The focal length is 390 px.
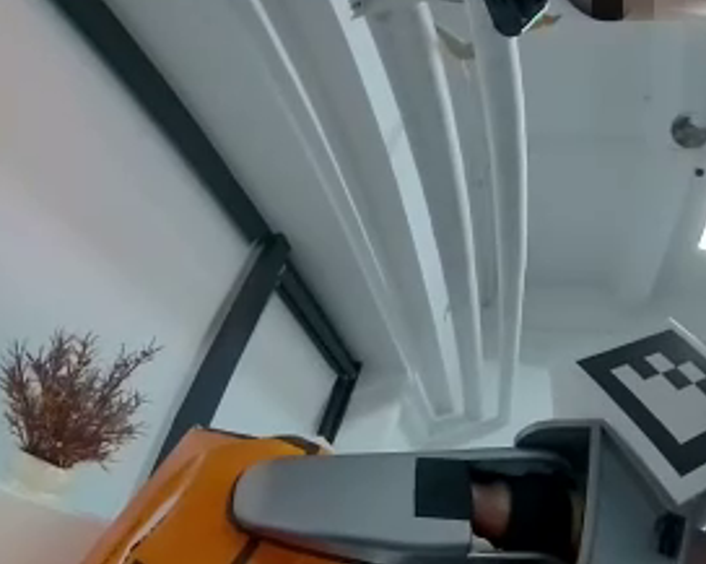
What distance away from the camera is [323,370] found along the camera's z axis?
6.080 feet

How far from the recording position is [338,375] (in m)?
1.978

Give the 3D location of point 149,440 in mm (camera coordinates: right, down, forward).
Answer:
(-597, 434, 980)

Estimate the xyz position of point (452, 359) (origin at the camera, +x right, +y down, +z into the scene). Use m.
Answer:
(0.571, 0.419, 2.191)

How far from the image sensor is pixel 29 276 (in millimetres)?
734

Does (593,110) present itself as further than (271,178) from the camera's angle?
Yes

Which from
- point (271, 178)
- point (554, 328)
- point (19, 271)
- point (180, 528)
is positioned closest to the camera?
point (180, 528)

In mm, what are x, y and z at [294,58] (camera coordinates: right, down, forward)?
(-148, -640, 1118)

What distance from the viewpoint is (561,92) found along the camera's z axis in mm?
2166

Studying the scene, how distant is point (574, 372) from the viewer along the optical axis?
12.6cm

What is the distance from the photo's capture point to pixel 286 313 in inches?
62.32

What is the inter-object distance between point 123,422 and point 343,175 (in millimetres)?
1126

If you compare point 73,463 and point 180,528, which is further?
point 73,463

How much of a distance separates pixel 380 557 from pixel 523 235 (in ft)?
4.740

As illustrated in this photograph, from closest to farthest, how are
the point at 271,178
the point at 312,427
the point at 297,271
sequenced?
the point at 271,178
the point at 297,271
the point at 312,427

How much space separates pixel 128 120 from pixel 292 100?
0.432 metres

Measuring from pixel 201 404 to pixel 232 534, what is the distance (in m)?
1.113

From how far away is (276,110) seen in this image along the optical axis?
106.0 centimetres

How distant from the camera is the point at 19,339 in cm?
69.5

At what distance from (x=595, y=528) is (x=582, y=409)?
1.74 inches

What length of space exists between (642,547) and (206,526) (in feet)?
0.433

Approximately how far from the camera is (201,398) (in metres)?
1.099

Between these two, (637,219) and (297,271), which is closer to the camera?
(297,271)
